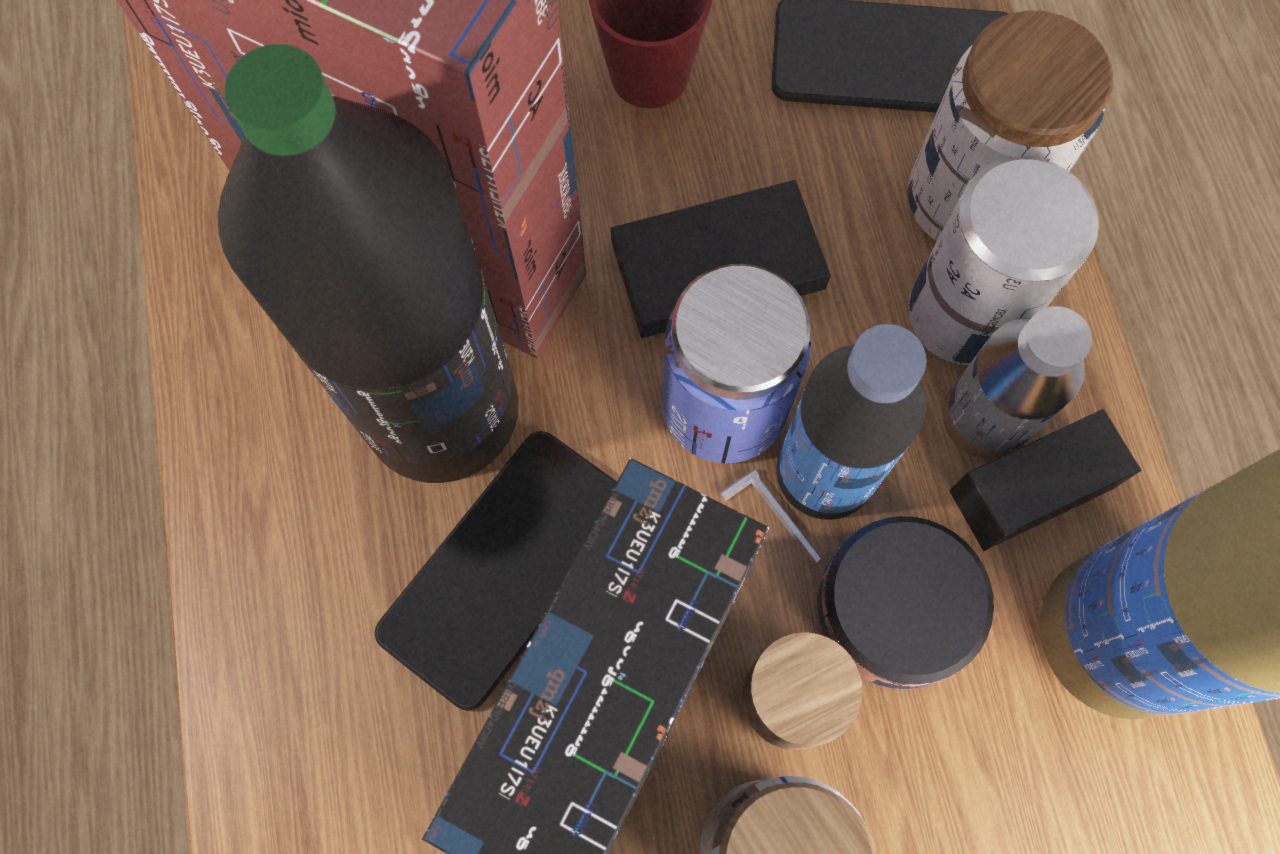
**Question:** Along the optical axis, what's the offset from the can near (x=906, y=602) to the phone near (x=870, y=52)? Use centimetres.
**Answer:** ~12.8cm

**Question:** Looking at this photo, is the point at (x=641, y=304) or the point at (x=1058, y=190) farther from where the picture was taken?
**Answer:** The point at (x=641, y=304)

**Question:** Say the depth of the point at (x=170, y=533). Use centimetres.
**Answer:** ~63.6cm

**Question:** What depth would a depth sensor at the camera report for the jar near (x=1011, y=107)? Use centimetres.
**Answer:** ~56.5cm

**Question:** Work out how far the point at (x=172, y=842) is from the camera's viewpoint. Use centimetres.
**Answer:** ~148.0cm

